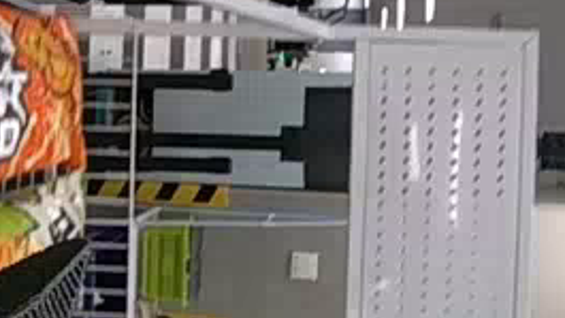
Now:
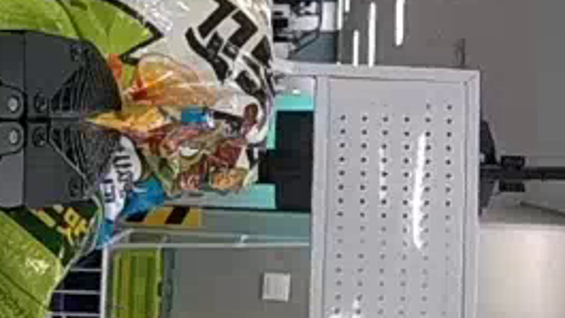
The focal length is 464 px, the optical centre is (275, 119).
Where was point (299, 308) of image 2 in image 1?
[330, 288]
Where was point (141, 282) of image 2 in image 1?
[170, 261]
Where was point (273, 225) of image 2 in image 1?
[301, 204]
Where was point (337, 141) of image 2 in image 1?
[378, 112]
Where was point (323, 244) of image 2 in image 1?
[361, 221]
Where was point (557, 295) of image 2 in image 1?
out of view
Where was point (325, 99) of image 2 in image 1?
[365, 66]
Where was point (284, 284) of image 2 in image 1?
[312, 264]
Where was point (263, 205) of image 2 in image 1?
[290, 184]
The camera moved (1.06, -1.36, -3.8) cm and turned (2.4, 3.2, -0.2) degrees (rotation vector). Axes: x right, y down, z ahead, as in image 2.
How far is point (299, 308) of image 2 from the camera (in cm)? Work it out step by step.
In image 1: (330, 288)
Lens distortion: small
With the camera's turn undone = (330, 288) rotated by (-2.4, -3.2, 0.2) degrees = (304, 310)
Parallax in x = 304 - 299 = 5 px, too small to triangulate
Estimated depth: about 218.9 cm
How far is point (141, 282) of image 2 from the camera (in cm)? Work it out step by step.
In image 1: (170, 261)
Lens distortion: small
With the camera's turn undone = (170, 261) rotated by (-2.4, -3.2, 0.2) degrees = (140, 284)
Parallax in y = 284 - 282 = 2 px, too small to triangulate
Estimated depth: about 188.7 cm
